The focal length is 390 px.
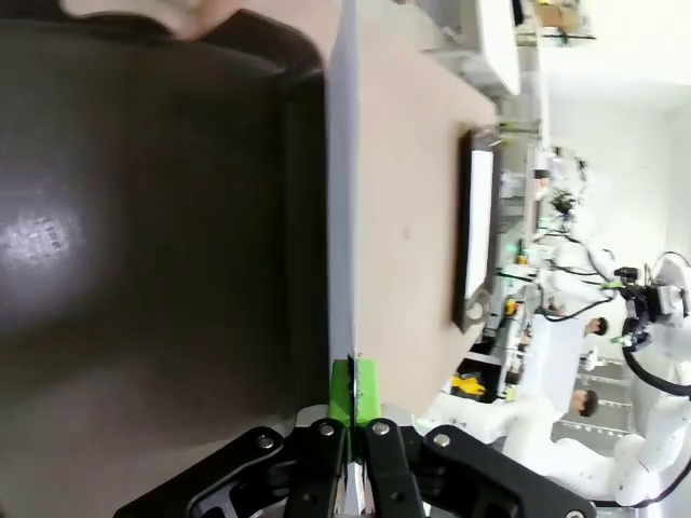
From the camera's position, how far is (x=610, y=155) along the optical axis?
3741 mm

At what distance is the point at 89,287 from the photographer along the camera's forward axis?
0.539ft

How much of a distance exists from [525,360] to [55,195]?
2.590m

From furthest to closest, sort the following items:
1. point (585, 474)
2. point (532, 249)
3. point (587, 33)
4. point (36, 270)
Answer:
point (587, 33) > point (532, 249) > point (585, 474) > point (36, 270)

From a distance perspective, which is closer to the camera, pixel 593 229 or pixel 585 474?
pixel 585 474

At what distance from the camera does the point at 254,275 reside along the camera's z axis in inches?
10.42

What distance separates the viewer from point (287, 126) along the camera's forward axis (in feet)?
0.870

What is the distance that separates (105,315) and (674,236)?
5.154 m

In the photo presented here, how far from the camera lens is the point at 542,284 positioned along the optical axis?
227.7 cm

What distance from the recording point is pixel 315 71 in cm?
25.1

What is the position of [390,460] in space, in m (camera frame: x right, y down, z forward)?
(0.011, 0.048, 0.088)

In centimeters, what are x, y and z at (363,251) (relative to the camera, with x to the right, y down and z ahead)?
(1.8, -1.3, 39.5)

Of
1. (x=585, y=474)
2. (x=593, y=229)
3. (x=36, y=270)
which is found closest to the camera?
(x=36, y=270)

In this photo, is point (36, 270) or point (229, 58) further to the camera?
point (229, 58)

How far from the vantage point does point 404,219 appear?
18.51 inches

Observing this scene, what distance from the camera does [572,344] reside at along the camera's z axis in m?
2.180

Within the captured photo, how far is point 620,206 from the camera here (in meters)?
3.852

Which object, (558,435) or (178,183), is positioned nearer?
(178,183)

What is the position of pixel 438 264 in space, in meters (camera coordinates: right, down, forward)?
(0.149, 0.001, 0.609)

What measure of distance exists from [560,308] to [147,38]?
8.597 ft

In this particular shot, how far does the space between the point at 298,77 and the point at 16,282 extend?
8.57 inches

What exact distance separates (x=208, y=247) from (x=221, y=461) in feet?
0.532
